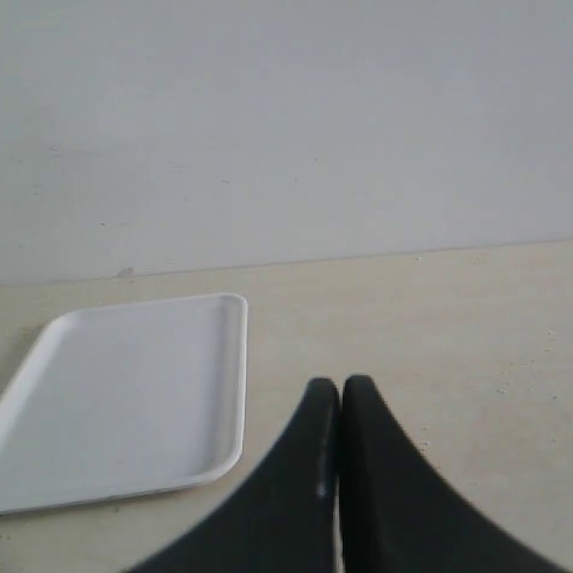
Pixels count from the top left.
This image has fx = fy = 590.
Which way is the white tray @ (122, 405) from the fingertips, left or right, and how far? left by 17.1 centimeters
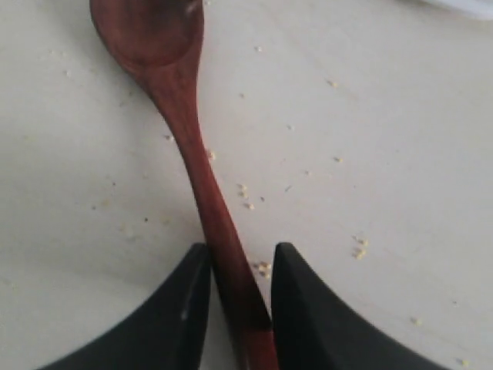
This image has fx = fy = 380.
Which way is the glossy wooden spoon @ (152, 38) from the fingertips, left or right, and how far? left by 3.3 centimeters
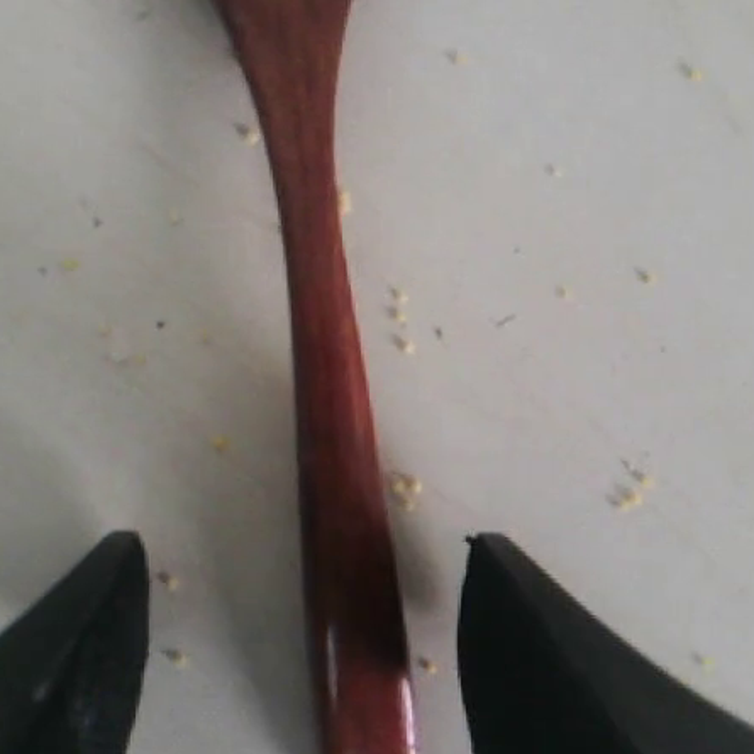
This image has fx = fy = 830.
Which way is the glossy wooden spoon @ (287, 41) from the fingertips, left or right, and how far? left by 0.3 centimeters
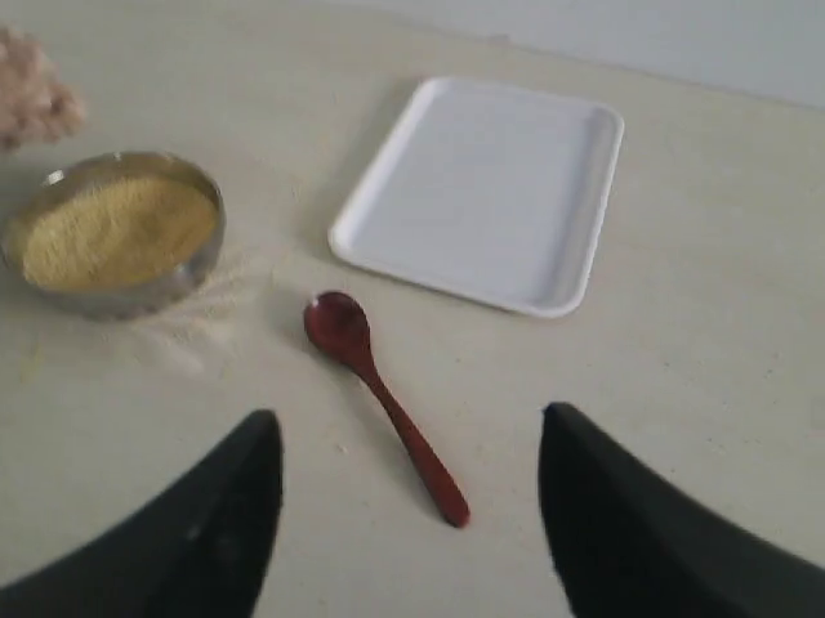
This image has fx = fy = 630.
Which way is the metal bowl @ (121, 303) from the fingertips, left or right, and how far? left by 17.5 centimeters
